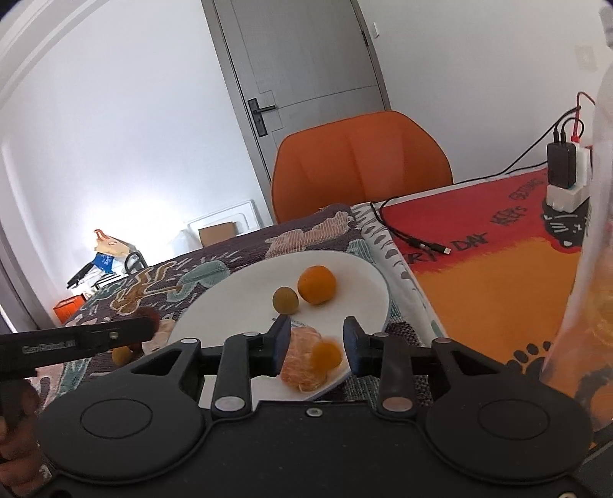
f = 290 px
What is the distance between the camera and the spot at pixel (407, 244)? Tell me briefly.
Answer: Estimated at 14.0 inches.
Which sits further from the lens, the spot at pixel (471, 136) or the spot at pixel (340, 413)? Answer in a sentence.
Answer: My answer is the spot at pixel (471, 136).
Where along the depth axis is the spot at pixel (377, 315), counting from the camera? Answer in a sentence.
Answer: I'd say 8.0 inches.
